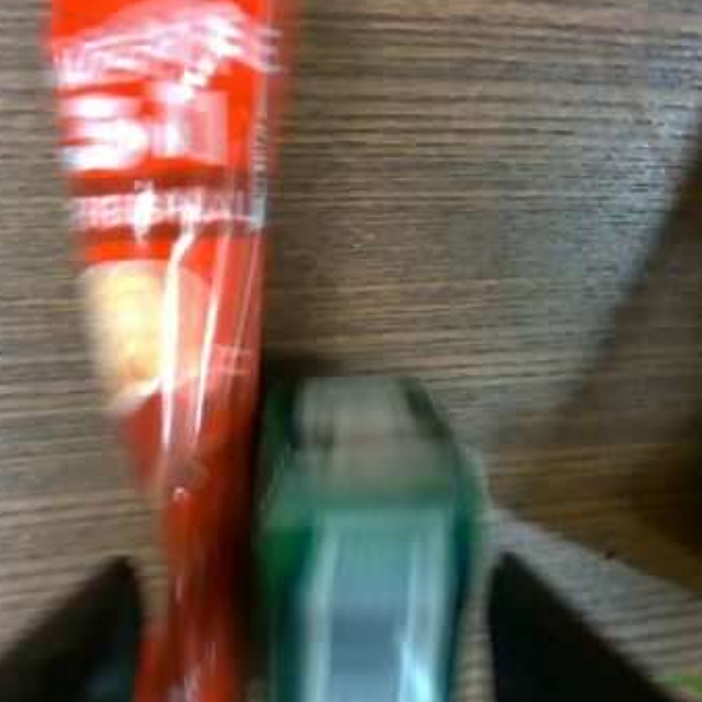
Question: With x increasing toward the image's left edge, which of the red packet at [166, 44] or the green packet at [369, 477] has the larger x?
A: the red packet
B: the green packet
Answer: A

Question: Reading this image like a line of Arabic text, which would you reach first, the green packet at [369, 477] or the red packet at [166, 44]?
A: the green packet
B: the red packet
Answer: A

